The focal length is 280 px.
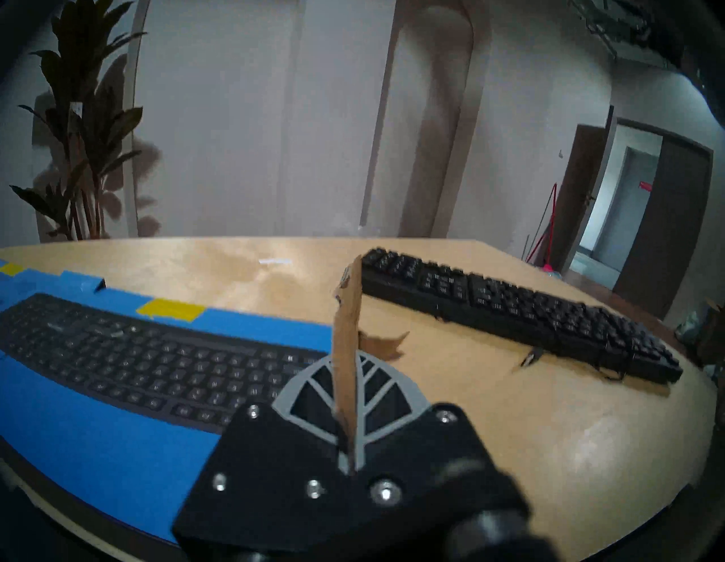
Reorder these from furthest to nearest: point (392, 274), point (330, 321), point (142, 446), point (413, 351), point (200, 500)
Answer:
point (392, 274) → point (330, 321) → point (413, 351) → point (142, 446) → point (200, 500)

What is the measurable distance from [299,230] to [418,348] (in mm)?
1477

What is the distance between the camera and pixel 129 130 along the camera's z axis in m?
1.00

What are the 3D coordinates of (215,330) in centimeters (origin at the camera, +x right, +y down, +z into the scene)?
(-12.0, 4.4, 22.4)

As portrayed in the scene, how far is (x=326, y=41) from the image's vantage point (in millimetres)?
1231

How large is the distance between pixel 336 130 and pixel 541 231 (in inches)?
113.78

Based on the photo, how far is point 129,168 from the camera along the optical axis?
1201mm

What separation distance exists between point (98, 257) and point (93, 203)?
1.21 meters

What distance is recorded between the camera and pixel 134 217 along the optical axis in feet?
4.29

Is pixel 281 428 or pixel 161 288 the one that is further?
pixel 161 288

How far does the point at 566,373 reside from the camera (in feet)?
0.82

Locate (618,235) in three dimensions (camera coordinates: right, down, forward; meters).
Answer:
(4.076, -0.677, 3.641)

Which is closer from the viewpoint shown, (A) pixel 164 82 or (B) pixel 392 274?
(B) pixel 392 274

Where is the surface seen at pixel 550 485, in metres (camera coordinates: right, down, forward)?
(0.123, 0.131, 0.143)

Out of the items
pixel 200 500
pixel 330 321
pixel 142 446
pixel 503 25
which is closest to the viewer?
pixel 200 500

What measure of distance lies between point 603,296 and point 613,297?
188mm

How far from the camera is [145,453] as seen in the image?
125mm

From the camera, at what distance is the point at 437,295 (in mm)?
310

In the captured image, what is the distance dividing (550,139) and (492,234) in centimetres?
132.0

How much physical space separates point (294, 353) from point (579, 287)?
148.54 inches

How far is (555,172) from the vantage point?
2.79m

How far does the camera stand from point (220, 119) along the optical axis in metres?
1.34

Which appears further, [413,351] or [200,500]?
[413,351]
